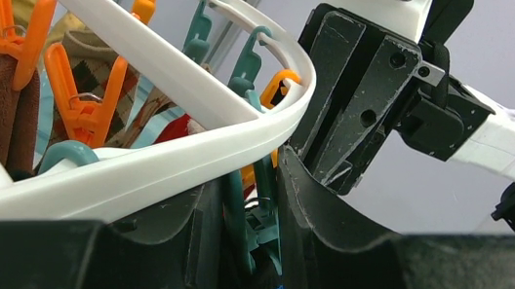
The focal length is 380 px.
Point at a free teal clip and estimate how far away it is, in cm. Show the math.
Position in the image: (71, 150)
Edge pixels: (42, 159), (91, 149)
Apparent span = √((91 − 42)² + (159 − 149)²) = 50 px
Physical span ≈ 1.2 cm
Distance = focal length × physical span ÷ apparent span = 380 × 1.2 ÷ 50 = 9.1 cm
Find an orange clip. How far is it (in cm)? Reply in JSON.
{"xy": [25, 49], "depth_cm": 18.5}
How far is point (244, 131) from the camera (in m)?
0.11
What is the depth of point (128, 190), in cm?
8.8
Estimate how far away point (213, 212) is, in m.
0.11
